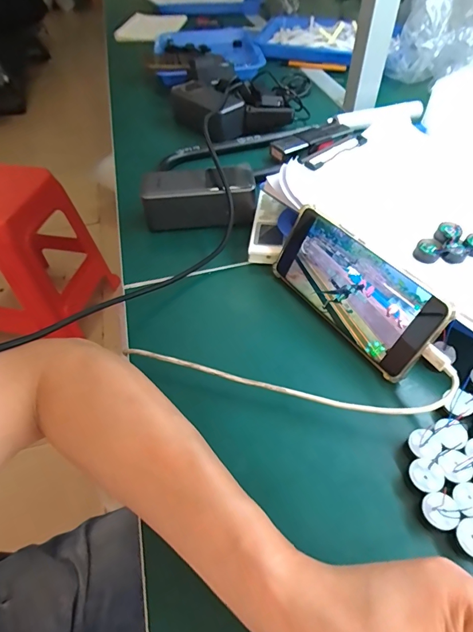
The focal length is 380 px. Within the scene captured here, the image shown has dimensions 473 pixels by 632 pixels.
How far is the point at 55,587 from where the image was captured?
409 mm

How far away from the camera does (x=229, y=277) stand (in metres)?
0.410

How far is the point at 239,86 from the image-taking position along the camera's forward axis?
611 mm

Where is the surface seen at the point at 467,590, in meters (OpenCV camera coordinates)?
(0.093, 0.110, 0.154)

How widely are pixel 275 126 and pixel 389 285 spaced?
40.1cm

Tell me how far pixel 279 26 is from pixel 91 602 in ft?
3.664

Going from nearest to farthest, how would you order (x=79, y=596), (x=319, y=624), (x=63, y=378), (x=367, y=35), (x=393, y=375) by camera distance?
(x=319, y=624)
(x=63, y=378)
(x=393, y=375)
(x=79, y=596)
(x=367, y=35)

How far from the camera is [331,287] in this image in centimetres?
35.1

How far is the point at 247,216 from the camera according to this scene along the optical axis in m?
0.448

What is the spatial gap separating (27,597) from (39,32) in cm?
225.3

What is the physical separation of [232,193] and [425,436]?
30.6 cm

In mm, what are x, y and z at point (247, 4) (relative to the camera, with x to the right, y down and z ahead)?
(30, -847, 1039)

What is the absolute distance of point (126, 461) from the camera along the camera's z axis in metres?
0.225

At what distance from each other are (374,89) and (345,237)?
1.403 feet

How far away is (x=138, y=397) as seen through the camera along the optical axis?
252mm

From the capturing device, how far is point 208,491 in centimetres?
20.9

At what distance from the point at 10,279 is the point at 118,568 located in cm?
111.1

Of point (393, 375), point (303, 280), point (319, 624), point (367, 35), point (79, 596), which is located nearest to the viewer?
point (319, 624)

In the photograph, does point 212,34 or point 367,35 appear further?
point 212,34

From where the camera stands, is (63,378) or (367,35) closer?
(63,378)

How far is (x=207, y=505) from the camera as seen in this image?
0.675 ft

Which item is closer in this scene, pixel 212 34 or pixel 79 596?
pixel 79 596

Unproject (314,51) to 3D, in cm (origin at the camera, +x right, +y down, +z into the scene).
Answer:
(16.0, -54.5, 78.8)
